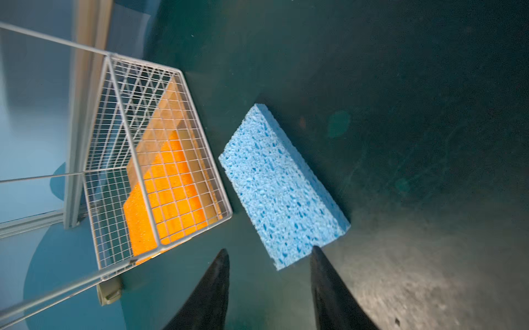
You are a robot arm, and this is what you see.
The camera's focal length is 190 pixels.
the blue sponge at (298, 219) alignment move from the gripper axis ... right by 3 cm and down by 2 cm
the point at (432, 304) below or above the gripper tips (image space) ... below
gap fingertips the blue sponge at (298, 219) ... 6 cm
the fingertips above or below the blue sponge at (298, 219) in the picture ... below
